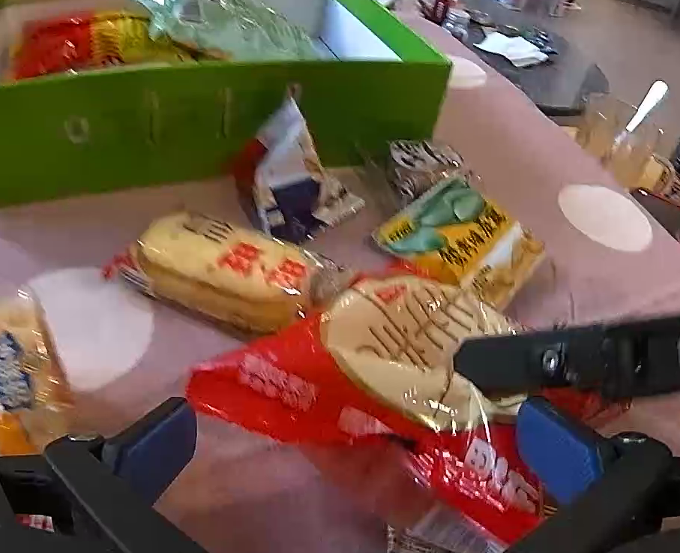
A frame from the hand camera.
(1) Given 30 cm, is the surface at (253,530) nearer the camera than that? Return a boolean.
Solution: True
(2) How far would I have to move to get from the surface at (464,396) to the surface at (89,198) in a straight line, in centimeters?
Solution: 21.2 cm.
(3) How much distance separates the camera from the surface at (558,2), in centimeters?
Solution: 260.4 cm.
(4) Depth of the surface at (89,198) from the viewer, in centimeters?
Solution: 26.7 cm.
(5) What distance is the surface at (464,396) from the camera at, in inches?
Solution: 6.1 in.
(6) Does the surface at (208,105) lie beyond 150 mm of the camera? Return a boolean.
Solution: True
